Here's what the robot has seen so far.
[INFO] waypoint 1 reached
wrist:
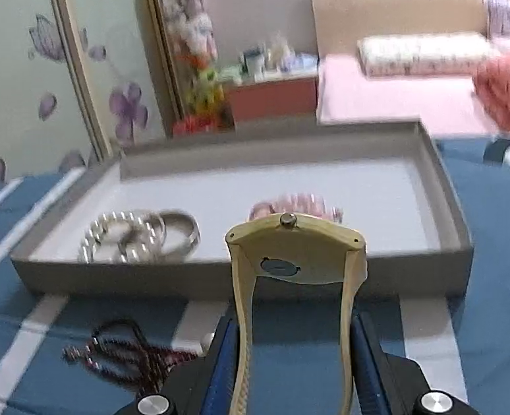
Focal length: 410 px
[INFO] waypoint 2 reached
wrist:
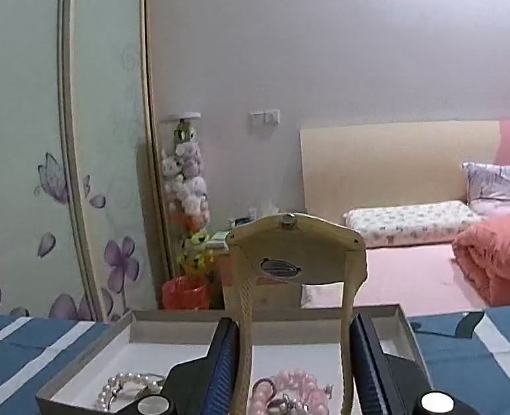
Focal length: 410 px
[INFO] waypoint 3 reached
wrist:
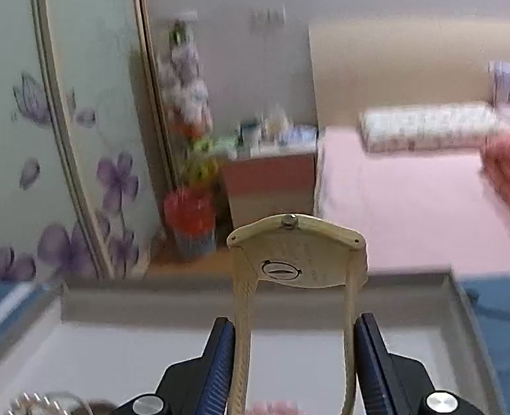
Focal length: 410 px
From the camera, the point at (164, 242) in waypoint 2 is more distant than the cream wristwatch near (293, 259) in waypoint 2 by 230 cm.
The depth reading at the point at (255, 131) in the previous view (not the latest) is 232 cm.
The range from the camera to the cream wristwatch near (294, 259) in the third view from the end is 14 cm.
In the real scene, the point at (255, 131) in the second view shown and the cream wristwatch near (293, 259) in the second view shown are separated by 223 cm, point to point.
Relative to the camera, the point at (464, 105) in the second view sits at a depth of 209 cm.
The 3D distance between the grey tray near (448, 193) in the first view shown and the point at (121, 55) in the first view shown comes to 187 cm.
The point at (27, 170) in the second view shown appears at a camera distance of 132 cm.
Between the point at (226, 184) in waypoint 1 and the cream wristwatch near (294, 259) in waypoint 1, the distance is 26 cm.
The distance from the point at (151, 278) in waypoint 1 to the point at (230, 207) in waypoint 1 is 12 cm.
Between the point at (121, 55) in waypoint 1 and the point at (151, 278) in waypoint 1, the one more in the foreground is the point at (151, 278) in waypoint 1.
